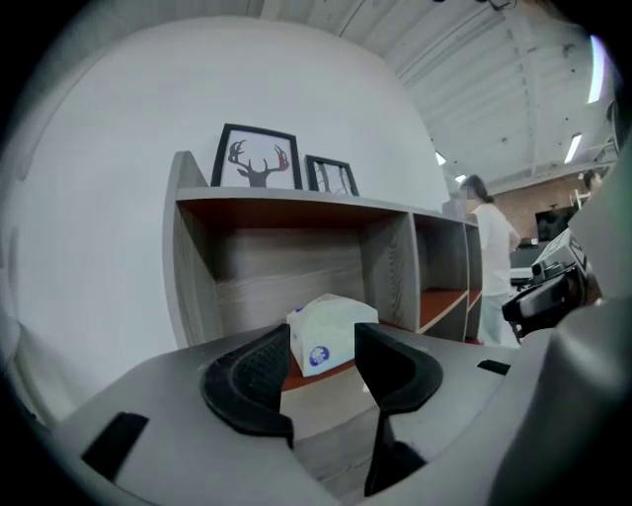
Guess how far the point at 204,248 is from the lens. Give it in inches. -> The point at 204,248 sits about 6.9 in away.
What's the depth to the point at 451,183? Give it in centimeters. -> 301.2 cm or so.
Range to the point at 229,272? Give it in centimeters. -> Approximately 22.3 cm.
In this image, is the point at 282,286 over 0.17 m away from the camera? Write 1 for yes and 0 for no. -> 1
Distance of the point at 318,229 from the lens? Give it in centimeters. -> About 29.4 cm.
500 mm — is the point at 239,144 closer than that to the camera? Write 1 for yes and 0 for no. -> 1
